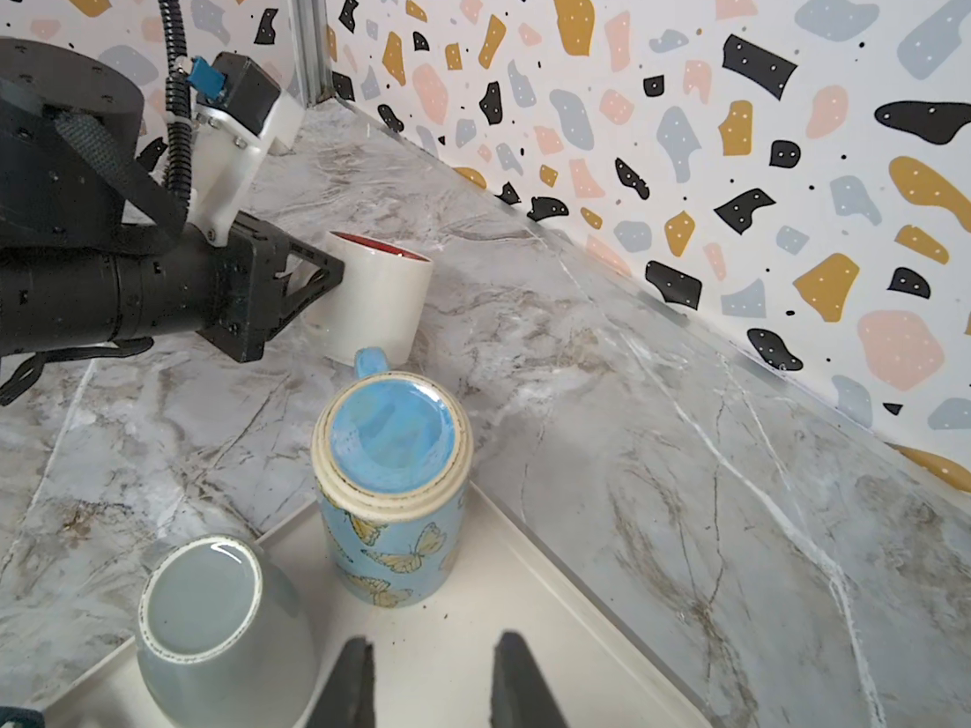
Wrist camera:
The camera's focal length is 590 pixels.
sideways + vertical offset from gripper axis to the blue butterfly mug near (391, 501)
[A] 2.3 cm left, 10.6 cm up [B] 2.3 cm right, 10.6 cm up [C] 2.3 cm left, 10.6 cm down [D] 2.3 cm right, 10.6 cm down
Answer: [C]
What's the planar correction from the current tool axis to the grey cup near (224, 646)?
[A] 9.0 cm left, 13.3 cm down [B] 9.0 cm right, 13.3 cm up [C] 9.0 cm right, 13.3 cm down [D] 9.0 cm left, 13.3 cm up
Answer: [A]
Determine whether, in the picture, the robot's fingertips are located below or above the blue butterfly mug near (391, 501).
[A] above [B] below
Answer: [B]
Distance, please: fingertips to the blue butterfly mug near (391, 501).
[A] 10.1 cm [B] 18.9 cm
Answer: [B]
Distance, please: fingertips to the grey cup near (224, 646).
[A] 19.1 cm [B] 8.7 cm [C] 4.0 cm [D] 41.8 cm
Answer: [A]
